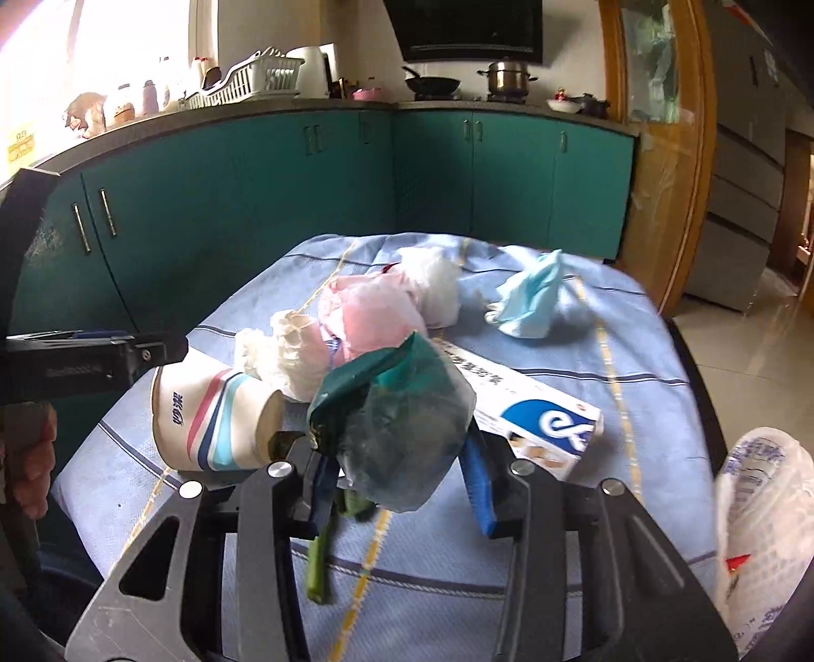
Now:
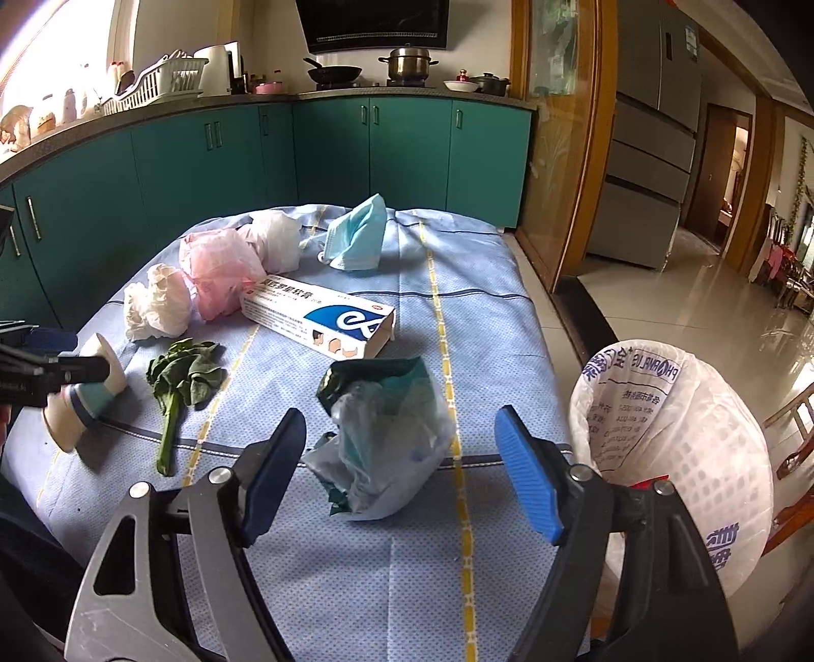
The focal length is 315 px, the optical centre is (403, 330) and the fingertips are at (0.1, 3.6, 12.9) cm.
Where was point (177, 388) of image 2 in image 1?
[328, 492]
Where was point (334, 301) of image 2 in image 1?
[530, 393]
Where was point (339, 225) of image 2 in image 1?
[519, 285]
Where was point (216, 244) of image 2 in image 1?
[375, 297]
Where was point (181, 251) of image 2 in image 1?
[324, 299]
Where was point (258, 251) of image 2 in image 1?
[416, 303]
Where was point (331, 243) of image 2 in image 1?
[509, 306]
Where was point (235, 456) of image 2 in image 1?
[422, 589]
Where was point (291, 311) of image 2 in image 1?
[481, 403]
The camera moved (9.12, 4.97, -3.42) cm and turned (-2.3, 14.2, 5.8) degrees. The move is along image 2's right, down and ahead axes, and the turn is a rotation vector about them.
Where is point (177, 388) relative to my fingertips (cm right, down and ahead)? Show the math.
In image 1: (328, 492)
Lens distortion: significant, but it mostly cancels in the depth
Corrected for the turn = (328, 492) rotated by (2.3, -14.2, -5.8) degrees = (259, 501)
Shift in y = 501 - 388 = 113 px
Pixels from centre = 501 - 330 = 171 px
Depth = (focal length * move down - pixels from centre * move ahead) / shift = (315 * 4.97 - 171 * (-3.42)) / 113 = (1565.55 - (-584.82)) / 113 = 2150.37 / 113 = 19.0 cm
Right of the camera ≈ -17.1 cm
Down from the camera ≈ 4.4 cm
From the fingertips = (right, down, depth) - fingertips = (-17.1, 4.4, 19.0) - (0.1, 3.6, 12.9) = (-17.2, 0.8, 6.1) cm
Would the fingertips close on that exact spot? no
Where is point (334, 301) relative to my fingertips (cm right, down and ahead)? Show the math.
In image 1: (530, 393)
Lens distortion: too large to triangulate
Depth ≈ 23.9 cm
Right of the camera = (x - centre x) * depth / focal length = (334 - 403) * 23.9 / 315 = -5.2 cm
Down from the camera = (y - centre y) * depth / focal length = (301 - 330) * 23.9 / 315 = -2.2 cm
From the fingertips = (right, down, depth) - fingertips = (-5.2, -2.2, 23.9) - (0.1, 3.6, 12.9) = (-5.3, -5.8, 11.0) cm
Would the fingertips close on that exact spot? no
